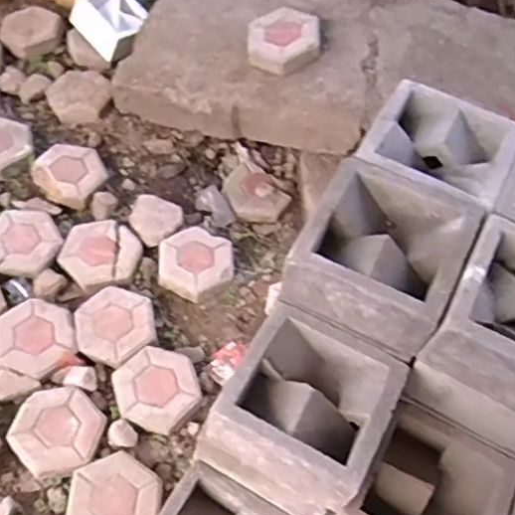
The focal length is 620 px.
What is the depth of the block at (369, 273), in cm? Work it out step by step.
Endpoints: (413, 182), (340, 327)
Physical span ≈ 22.4 cm
Apparent span = √((413 − 340)² + (327 − 182)²) = 162 px
Depth = focal length × physical span ÷ apparent span = 620 × 22.4 ÷ 162 = 85.7 cm
